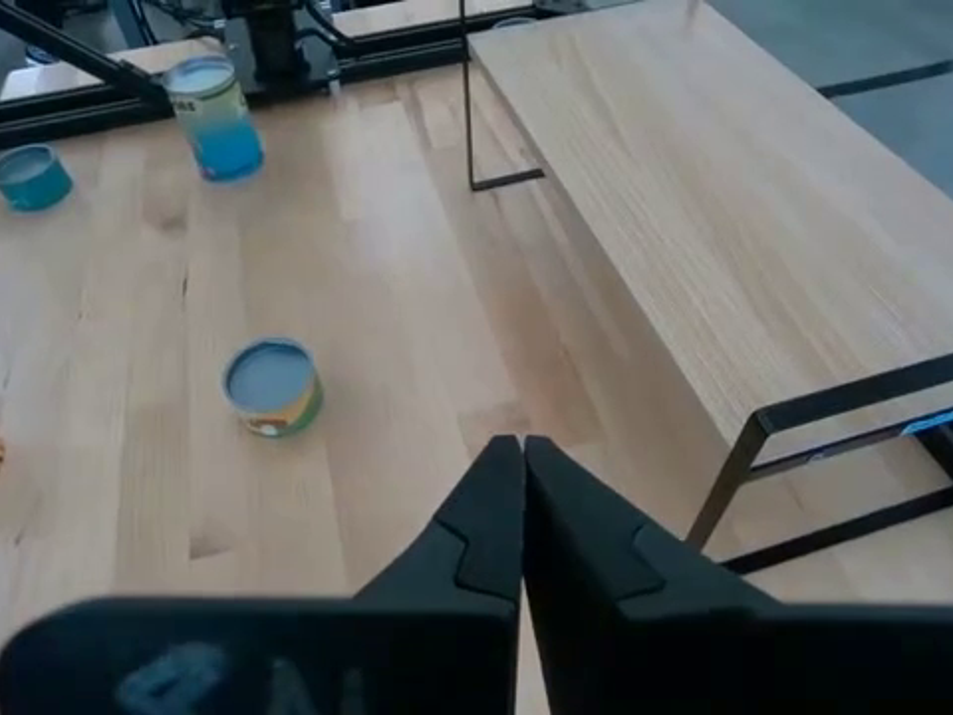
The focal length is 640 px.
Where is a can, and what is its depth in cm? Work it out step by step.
Position in the image: (203, 88)
Edge pixels: (184, 129), (246, 107)
Apparent size = √((246 - 184)² + (129 - 107)²) = 66 px
Actual size ≈ 6.2 cm
Distance = focal length × actual size / apparent size = 640 × 6.2 / 66 = 60.1 cm
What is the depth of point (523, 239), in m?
0.571
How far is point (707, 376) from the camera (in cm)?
28.8
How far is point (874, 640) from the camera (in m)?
0.033
